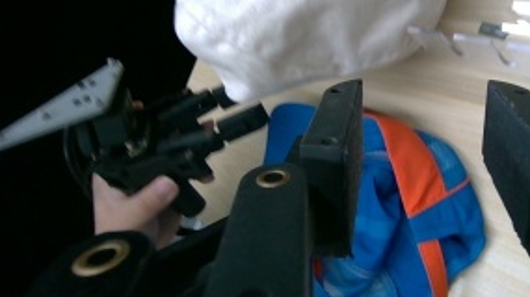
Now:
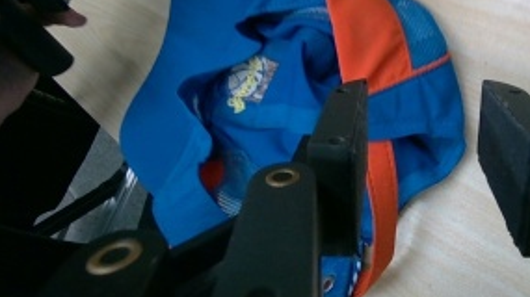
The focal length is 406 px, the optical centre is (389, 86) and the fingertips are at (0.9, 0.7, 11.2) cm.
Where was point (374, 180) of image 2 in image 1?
[430, 267]
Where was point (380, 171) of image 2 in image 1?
[433, 261]
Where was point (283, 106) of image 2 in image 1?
[363, 217]
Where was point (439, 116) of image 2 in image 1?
[466, 220]
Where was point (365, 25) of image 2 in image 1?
[413, 164]
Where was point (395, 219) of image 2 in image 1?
[446, 291]
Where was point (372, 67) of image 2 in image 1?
[421, 193]
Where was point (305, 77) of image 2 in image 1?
[377, 198]
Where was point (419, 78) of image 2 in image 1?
[451, 198]
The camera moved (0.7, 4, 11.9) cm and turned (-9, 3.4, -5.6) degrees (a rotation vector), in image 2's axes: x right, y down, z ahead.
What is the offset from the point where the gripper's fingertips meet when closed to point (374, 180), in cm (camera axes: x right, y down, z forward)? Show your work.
Match in image 1: (430, 267)
Lens distortion: small
Corrected for the turn = (430, 267) rotated by (9, -3.4, 5.6) degrees = (390, 196)
Parallax in x = 390 - 374 = 16 px
Pixels from centre = 390 - 389 = 1 px
Depth = (focal length * move right - pixels from centre * move ahead) / parallax = (406 * 0.7 - 1 * 11.9) / 16 = (284.2 - 11.9) / 16 = 272.3 / 16 = 17.0 cm
Right of the camera = (x - centre x) * depth / focal length = (374 - 389) * 17.0 / 406 = -0.6 cm
Down from the camera = (y - centre y) * depth / focal length = (180 - 86) * 17.0 / 406 = 3.9 cm
From the fingertips = (right, down, depth) - fingertips = (-0.6, 3.9, 17.0) - (0.9, 0.7, 11.2) = (-1.5, 3.2, 5.8) cm
Would the fingertips close on that exact spot? no
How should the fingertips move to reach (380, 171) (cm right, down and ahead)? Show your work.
Match in image 1: (433, 261)
Lens distortion: small, but the shift is too small to rely on once the turn is undone
Depth by eye: about 17.6 cm
Right of the camera = (x - centre x) * depth / focal length = (380 - 389) * 17.6 / 406 = -0.4 cm
Down from the camera = (y - centre y) * depth / focal length = (171 - 86) * 17.6 / 406 = 3.7 cm
From the fingertips = (right, down, depth) - fingertips = (-0.4, 3.7, 17.6) - (0.9, 0.7, 11.2) = (-1.3, 3.0, 6.4) cm
Would the fingertips close on that exact spot? no
